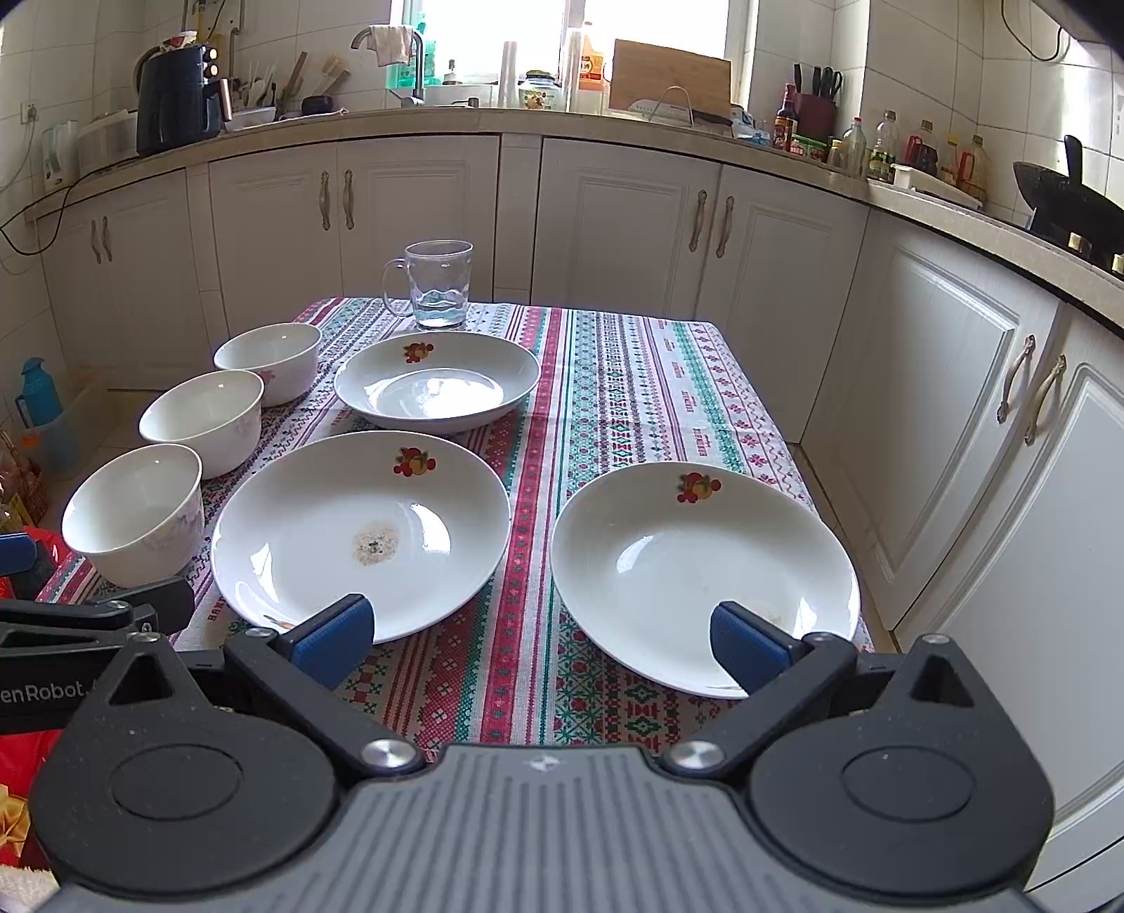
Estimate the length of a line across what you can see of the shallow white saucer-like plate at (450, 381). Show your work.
Physical size ≈ 17.9 cm
Edges: (334, 382), (537, 382)
Size in pixels = 537 - 334 = 203 px
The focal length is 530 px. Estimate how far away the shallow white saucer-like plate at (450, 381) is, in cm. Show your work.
Distance = focal length · physical size / size in pixels = 530 · 17.9 / 203 = 46.7 cm
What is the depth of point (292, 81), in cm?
113.0
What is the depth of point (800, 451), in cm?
130.0
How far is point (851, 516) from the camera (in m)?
1.02
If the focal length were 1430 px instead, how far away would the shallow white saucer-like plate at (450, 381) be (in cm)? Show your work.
Distance = focal length · physical size / size in pixels = 1430 · 17.9 / 203 = 126.1 cm
